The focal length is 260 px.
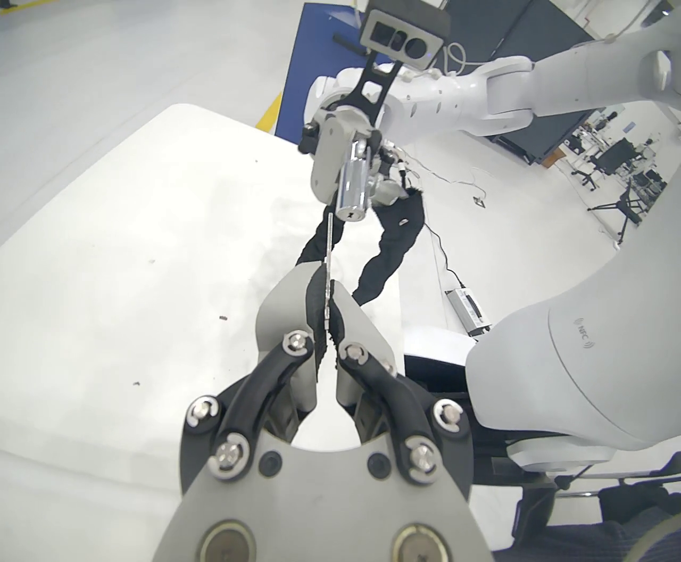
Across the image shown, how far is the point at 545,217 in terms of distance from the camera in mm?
2825

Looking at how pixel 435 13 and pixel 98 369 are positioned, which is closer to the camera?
pixel 435 13

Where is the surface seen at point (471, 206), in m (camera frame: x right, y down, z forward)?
(1.348, -0.726, 2.317)

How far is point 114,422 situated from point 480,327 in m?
1.510

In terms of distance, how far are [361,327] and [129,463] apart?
0.294 meters

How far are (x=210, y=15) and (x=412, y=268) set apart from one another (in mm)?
3827

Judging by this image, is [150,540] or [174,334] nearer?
[150,540]

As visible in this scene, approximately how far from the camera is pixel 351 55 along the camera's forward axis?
0.851m

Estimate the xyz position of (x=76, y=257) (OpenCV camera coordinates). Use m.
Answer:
(-0.337, -0.038, 0.324)

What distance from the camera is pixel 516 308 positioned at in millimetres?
1703

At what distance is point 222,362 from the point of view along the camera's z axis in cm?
32.0

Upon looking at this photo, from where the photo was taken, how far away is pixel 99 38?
5.841ft

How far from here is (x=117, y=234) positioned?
36.3 centimetres

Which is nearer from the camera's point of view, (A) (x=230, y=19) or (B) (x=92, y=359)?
(B) (x=92, y=359)

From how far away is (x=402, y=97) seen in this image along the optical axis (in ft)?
1.078

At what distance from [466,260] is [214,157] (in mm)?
1798

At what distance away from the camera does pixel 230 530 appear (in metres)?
0.048
